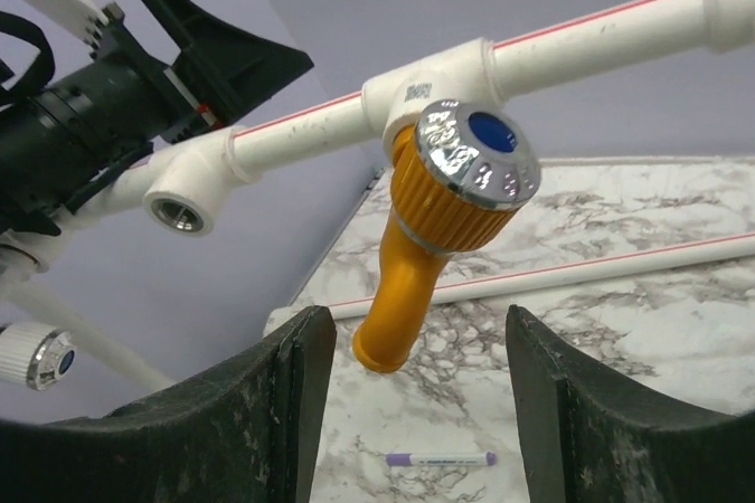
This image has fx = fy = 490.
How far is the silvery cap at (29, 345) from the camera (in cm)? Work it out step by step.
Actual span ~ 3.6 cm
Endpoints: (18, 384), (36, 322)
Span in the image = sqrt((36 - 18)**2 + (384 - 322)**2) = 65 px
Depth = focal length * actual span / span in the image = 490 * 3.6 / 65 = 27.1 cm
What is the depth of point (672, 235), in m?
0.591
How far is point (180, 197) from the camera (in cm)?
25.1
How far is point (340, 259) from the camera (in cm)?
81.7
